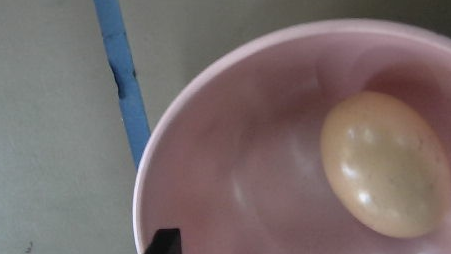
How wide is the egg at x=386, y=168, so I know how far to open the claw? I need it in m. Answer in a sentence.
Measured across, the egg at x=386, y=168 comes to 0.042 meters.
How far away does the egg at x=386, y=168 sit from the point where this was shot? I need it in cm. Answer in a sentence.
Measured from the camera, the egg at x=386, y=168 is 15.8 centimeters away.
